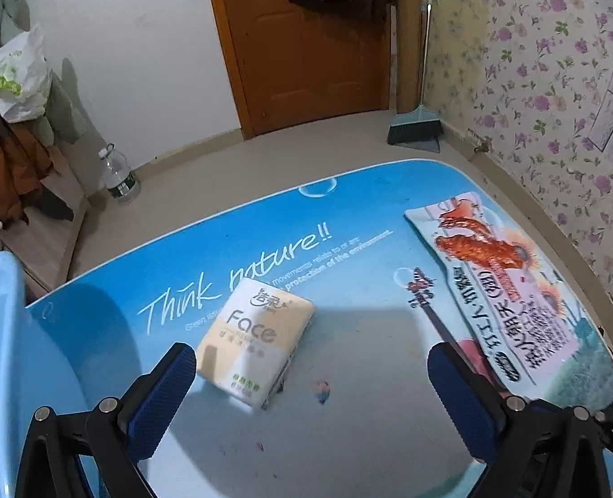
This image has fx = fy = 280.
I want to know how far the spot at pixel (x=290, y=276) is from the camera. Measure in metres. 0.181 m
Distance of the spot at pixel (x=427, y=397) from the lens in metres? 0.120 m
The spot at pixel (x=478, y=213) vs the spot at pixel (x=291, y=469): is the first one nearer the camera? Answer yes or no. no
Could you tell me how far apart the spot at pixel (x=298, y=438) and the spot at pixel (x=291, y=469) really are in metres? 0.017 m
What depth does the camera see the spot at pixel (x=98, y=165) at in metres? 1.144 m
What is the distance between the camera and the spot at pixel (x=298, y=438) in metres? 0.115 m
